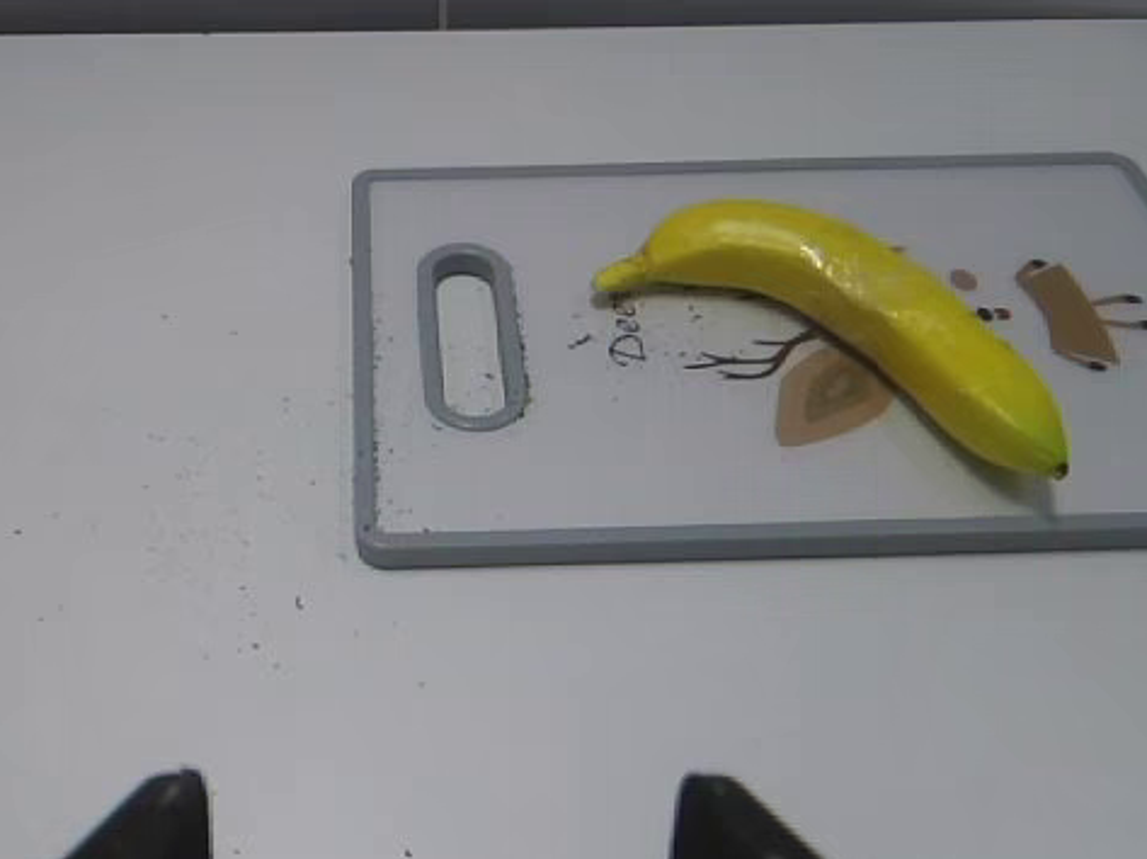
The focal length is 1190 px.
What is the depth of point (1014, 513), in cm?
41.8
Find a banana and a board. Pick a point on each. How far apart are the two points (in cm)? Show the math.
Banana: pixel (864, 304), depth: about 45.1 cm
Board: pixel (680, 544), depth: about 41.4 cm
Gap in the image plane: about 11.9 cm
Depth gap = 45.1 - 41.4 = 3.7 cm
Total distance = sqrt(gap in the image plane^2 + depth gap^2) = sqrt(11.9^2 + 3.7^2) = 12.5 cm
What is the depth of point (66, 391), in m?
0.477
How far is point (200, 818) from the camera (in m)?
0.111
